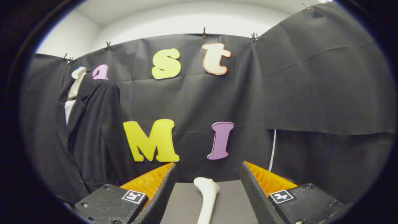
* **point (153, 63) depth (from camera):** 75 cm
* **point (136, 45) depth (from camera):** 74 cm
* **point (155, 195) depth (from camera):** 8 cm
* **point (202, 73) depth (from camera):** 76 cm
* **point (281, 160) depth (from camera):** 64 cm
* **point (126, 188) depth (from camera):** 8 cm
